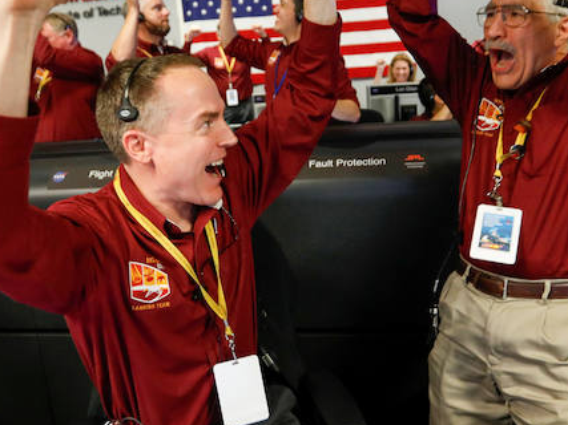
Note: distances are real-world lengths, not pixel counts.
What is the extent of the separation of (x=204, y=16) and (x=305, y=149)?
6390 millimetres

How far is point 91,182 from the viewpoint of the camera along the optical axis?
6.12 ft

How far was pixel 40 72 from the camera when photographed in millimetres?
2911

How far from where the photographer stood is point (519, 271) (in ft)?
3.88

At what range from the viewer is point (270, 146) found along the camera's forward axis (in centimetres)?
134

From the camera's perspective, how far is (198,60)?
1169 millimetres

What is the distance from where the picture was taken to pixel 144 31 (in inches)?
123

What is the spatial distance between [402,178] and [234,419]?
879mm

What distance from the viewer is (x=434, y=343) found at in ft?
4.71

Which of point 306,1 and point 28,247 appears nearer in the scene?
point 28,247

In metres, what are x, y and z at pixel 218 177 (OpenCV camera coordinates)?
(-0.13, -0.07, 1.17)

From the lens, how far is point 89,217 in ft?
3.71

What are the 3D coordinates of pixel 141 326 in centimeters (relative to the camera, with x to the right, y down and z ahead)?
(-28, 22, 114)

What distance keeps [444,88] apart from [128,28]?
1600 mm

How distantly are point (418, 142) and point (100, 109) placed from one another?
38.5 inches

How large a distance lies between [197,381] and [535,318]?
2.30 feet

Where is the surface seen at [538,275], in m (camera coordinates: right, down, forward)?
(0.53, 0.13, 1.16)

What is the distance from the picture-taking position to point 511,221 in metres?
1.16

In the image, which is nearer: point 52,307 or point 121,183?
point 52,307

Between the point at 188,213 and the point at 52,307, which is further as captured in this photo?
the point at 188,213

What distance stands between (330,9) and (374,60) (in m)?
5.92
